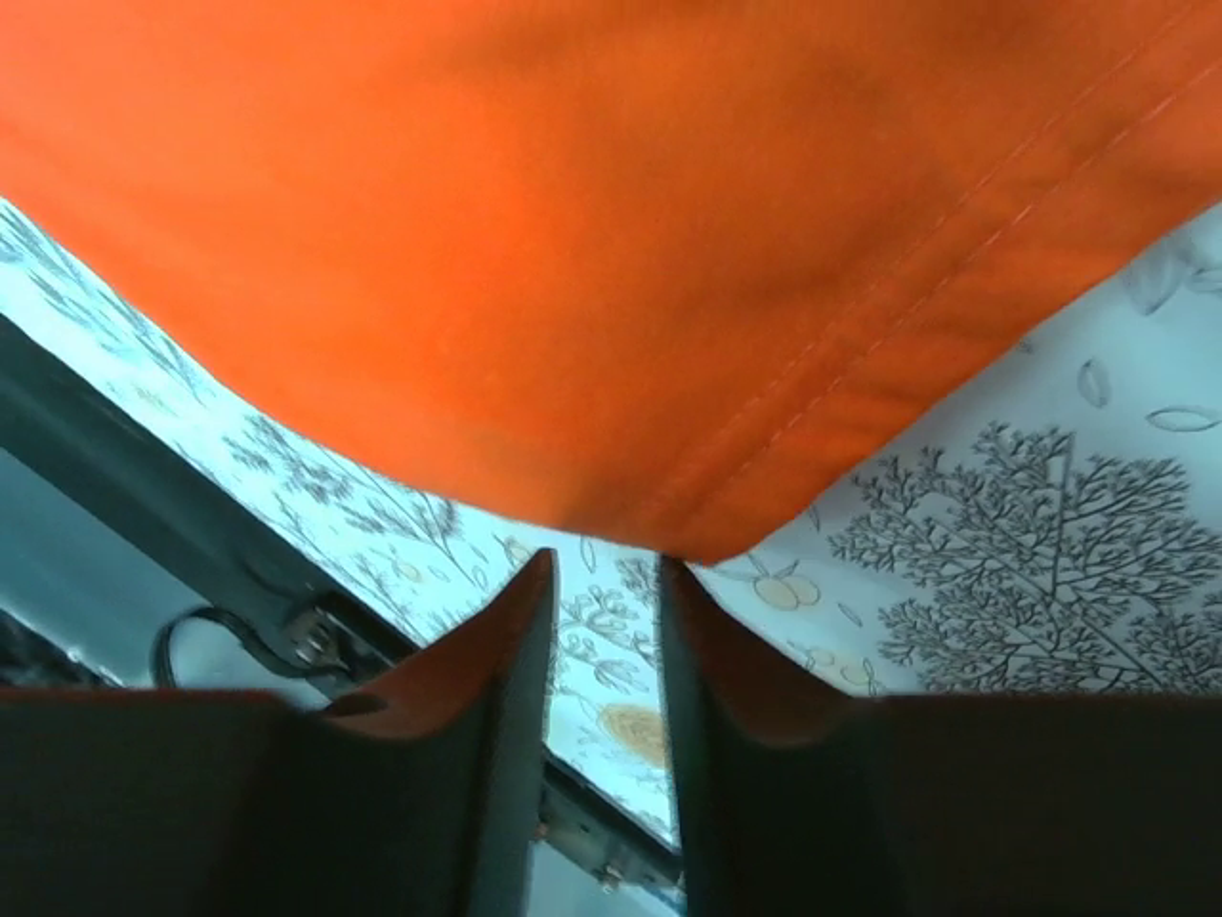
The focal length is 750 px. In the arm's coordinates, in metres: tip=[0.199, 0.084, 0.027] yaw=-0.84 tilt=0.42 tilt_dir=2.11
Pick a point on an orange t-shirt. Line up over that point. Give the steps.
Orange t-shirt: pixel (613, 268)
Going straight down, the gripper lands at: (620, 535)
Error right in the picture ≈ -0.004 m
Error up in the picture ≈ 0.056 m
Picture right, in the arm's axes = (cos(yaw), sin(yaw)) = (cos(-0.84), sin(-0.84)) = (0.667, -0.745)
Picture up, in the arm's axes = (-sin(yaw), cos(yaw)) = (0.745, 0.667)
Move = error right × picture right + error up × picture up = -0.004 × (0.667, -0.745) + 0.056 × (0.745, 0.667) = (0.039, 0.040) m
Goal = tip + move = (0.199, 0.084) + (0.039, 0.040) = (0.238, 0.124) m
Distance to move = √(0.039² + 0.040²) = 0.056 m
Lined up to begin with (within 0.02 m)? 0.056 ≥ 0.02, so no
